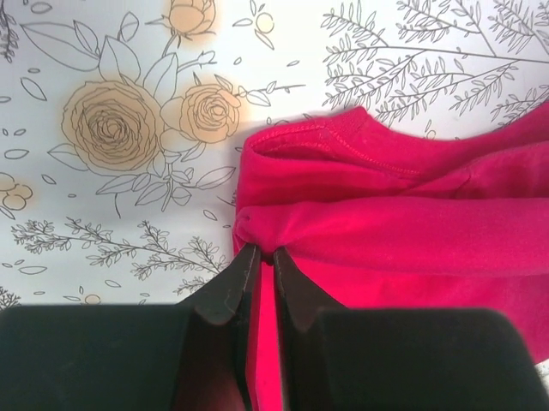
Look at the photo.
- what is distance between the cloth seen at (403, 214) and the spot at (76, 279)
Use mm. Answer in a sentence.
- The straight-line distance between the cloth seen at (403, 214) and the spot at (76, 279) is 165 mm.
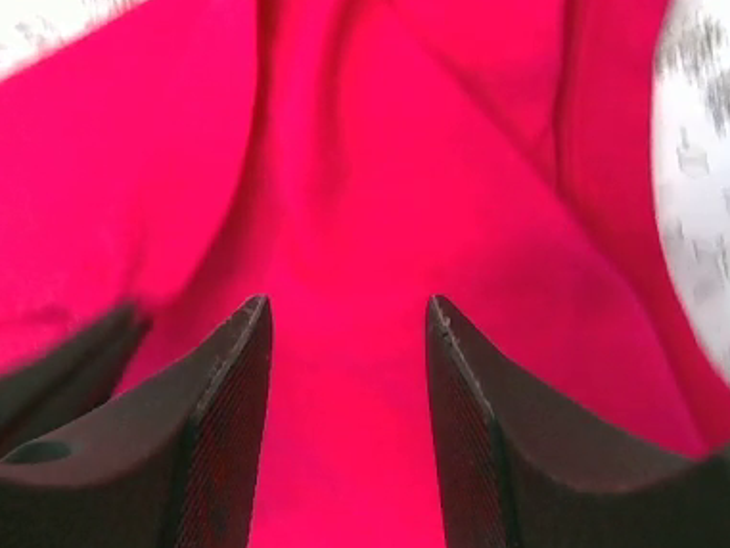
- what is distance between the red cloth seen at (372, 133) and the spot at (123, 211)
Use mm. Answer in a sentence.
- The straight-line distance between the red cloth seen at (372, 133) and the spot at (123, 211) is 121 mm.
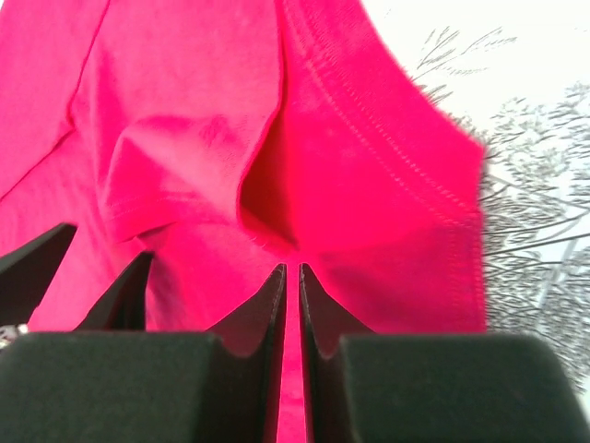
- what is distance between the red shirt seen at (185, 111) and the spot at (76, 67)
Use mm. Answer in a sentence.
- The straight-line distance between the red shirt seen at (185, 111) and the spot at (76, 67) is 107 mm.
